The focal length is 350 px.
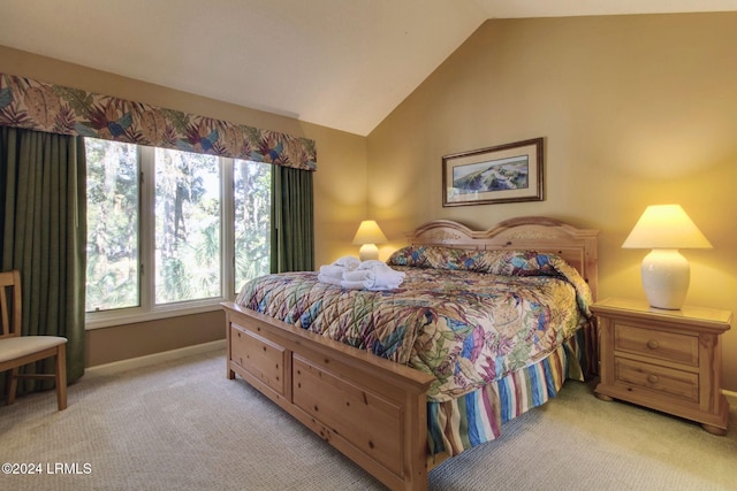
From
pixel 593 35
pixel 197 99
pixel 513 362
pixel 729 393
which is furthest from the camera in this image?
pixel 197 99

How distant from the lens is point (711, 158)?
2363 millimetres

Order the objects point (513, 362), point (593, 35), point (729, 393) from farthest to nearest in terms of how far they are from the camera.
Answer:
point (593, 35) → point (729, 393) → point (513, 362)

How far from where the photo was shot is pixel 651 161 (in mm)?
2590

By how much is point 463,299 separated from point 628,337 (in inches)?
50.8

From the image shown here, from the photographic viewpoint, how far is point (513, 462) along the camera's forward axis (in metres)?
1.73

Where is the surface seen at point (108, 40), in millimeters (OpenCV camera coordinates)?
(-1964, -1551, 2670)

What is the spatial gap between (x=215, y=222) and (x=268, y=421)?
218 cm

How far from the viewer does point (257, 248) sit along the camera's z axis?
3869mm

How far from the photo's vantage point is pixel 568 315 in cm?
240

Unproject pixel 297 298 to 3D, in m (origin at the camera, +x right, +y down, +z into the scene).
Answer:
(-0.44, 0.33, 2.19)

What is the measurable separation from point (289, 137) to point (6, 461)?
3282mm

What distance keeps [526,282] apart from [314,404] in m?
1.61

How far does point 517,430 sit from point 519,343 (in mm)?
552

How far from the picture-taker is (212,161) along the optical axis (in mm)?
3562

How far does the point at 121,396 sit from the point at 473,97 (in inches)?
159

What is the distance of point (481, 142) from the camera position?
3.61 meters

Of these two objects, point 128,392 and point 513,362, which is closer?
point 513,362

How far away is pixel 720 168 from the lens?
2330mm

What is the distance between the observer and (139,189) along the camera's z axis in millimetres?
3107

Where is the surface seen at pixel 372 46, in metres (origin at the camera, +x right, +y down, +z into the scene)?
(0.04, -1.93, 3.43)

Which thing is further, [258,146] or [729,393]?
[258,146]
